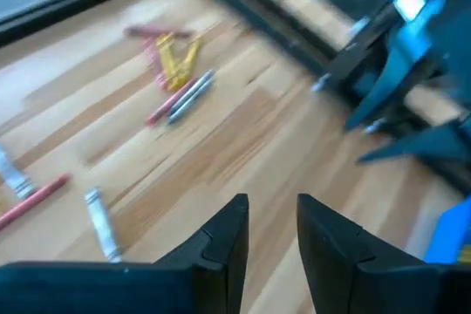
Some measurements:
Q: To keep a napkin apart from the red crayon at (21, 209), which side of the photo, right or left, should it be placed on?
A: Right
Q: Drag the red crayon at (21, 209) horizontally toward the nearest side edge of the frame. Which of its sides is at the front, right or left?
A: Left
